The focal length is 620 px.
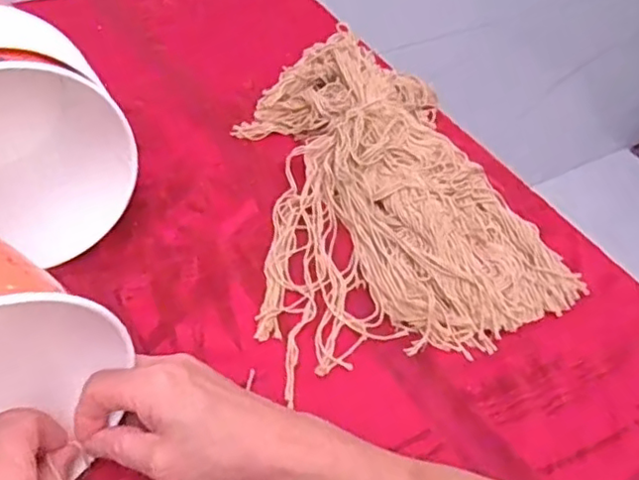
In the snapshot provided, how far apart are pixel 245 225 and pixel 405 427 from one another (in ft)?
0.720

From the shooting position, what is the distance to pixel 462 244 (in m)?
0.518

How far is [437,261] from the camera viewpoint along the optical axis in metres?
0.506

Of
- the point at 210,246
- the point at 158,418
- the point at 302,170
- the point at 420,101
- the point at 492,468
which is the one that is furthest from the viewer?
the point at 420,101

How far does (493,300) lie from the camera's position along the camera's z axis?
48.4 cm

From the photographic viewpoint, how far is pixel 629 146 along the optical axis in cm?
196.0

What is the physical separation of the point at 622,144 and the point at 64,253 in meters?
1.896

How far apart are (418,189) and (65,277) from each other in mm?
302

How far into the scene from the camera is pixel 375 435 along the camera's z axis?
42.2 centimetres

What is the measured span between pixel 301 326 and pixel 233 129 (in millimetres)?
250

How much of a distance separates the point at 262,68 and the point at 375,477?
51.6cm

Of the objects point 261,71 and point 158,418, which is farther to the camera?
point 261,71

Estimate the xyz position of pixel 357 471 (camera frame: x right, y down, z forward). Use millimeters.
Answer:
(20, 124, 333)

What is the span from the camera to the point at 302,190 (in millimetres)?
565

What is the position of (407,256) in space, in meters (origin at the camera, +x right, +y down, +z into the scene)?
(0.072, 0.013, 0.511)

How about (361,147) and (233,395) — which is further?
(361,147)

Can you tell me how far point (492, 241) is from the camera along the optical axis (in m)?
0.524

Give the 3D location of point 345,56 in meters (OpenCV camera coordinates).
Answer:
(0.027, -0.191, 0.649)

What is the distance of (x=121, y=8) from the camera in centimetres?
76.6

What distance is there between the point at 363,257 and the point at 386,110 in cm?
16.8

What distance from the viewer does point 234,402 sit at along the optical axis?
1.147 feet

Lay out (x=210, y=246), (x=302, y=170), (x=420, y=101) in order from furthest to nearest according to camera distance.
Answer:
(x=420, y=101)
(x=302, y=170)
(x=210, y=246)
